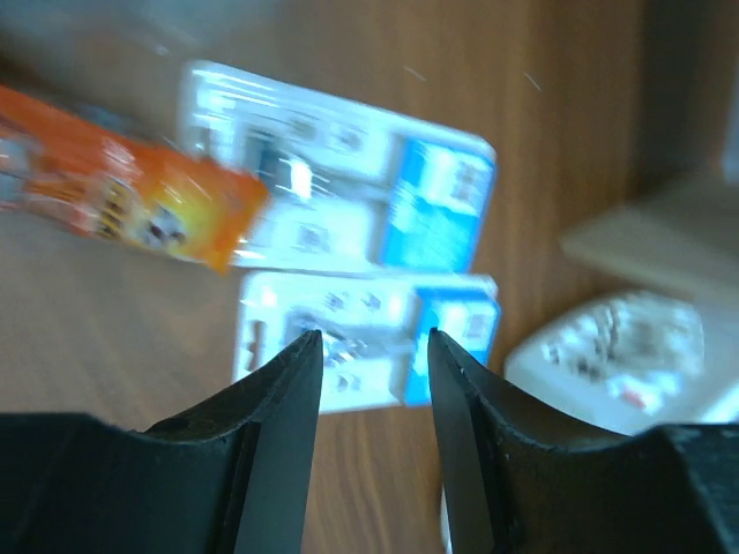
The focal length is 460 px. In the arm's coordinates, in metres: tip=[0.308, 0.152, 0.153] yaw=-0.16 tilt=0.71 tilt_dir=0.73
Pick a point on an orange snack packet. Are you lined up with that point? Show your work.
Orange snack packet: pixel (117, 187)
Where the gripper would land if lowered vertically: (262, 243)
Offset right in the picture ≈ -0.068 m
Offset up in the picture ≈ 0.043 m
Picture right, in the arm's axes = (cos(yaw), sin(yaw)) = (cos(-0.16), sin(-0.16)) = (0.987, -0.159)
Picture up, in the arm's axes = (-sin(yaw), cos(yaw)) = (0.159, 0.987)
Move = offset right × picture right + offset up × picture up = -0.068 × (0.987, -0.159) + 0.043 × (0.159, 0.987) = (-0.060, 0.053) m
Goal = tip + move = (0.308, 0.152) + (-0.060, 0.053) = (0.248, 0.205) m
Distance to move = √((-0.060)² + 0.053²) = 0.080 m
Lined up (within 0.02 m)? 0.080 ≥ 0.02, so no
